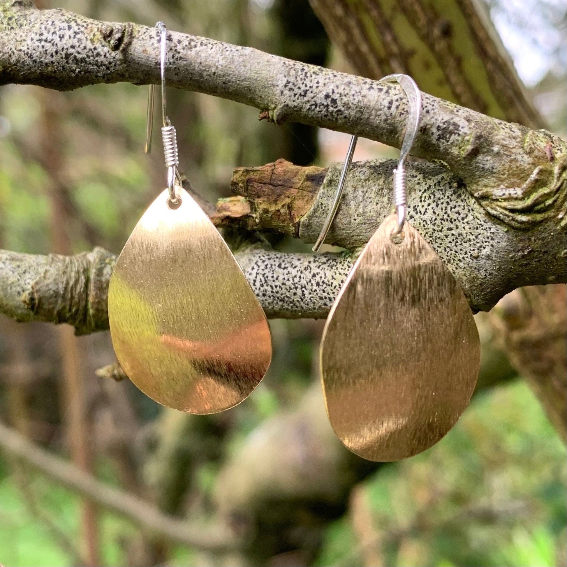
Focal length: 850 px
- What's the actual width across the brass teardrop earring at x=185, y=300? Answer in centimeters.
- 1.7 cm.
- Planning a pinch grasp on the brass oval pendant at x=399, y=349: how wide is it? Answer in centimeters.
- 1.7 cm.
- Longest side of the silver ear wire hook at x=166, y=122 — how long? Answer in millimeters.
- 21 mm.
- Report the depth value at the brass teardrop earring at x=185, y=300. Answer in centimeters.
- 9.6 cm.
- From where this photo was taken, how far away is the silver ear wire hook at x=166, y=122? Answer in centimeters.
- 9.9 cm.
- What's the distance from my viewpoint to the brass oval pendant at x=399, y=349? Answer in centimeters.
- 9.2 cm.
